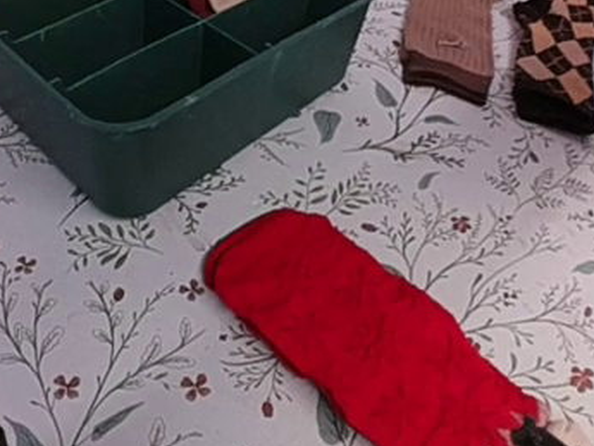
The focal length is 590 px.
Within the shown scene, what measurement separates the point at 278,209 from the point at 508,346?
0.155 metres

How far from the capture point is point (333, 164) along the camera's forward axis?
37.7cm

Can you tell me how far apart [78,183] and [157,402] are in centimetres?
13.8

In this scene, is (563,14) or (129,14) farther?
(563,14)

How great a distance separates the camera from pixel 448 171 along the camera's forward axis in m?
0.390

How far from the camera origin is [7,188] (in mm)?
323

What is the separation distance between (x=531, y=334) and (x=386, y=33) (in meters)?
0.286

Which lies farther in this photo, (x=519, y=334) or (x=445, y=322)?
(x=519, y=334)

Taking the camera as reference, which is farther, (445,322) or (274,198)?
(274,198)

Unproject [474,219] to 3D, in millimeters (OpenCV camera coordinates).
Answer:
(114, -1, 367)

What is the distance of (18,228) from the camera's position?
1.012 ft

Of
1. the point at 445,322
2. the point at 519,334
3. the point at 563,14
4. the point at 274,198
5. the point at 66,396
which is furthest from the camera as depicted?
the point at 563,14

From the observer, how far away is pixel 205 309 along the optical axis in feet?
0.984

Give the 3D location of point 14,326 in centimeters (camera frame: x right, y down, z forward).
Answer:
(-14.3, 5.5, 27.3)

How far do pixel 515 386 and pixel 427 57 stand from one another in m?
0.274

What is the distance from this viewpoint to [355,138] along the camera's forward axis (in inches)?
15.61

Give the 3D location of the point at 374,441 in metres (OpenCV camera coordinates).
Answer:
(0.037, 0.101, 0.259)

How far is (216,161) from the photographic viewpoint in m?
0.347

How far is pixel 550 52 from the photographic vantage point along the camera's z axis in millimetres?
499

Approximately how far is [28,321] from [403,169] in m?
0.249

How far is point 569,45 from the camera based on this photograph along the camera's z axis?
0.514m

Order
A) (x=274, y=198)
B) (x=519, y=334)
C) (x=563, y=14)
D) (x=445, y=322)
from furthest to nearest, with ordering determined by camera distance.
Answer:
1. (x=563, y=14)
2. (x=274, y=198)
3. (x=519, y=334)
4. (x=445, y=322)

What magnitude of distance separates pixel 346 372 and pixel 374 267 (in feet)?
0.219
